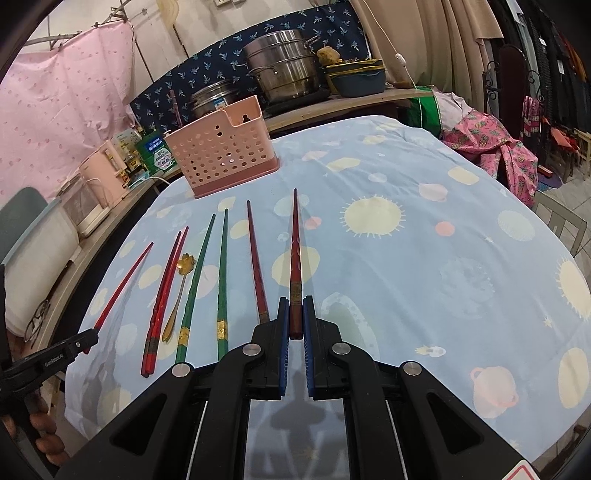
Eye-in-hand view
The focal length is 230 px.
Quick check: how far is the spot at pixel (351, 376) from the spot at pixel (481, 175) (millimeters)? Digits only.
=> 309
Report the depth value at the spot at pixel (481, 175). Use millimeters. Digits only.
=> 219
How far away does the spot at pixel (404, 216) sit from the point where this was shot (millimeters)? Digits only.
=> 211
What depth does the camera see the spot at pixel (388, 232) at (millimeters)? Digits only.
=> 203
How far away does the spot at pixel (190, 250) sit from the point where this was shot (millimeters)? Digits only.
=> 292
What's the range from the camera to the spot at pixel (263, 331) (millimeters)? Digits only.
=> 90
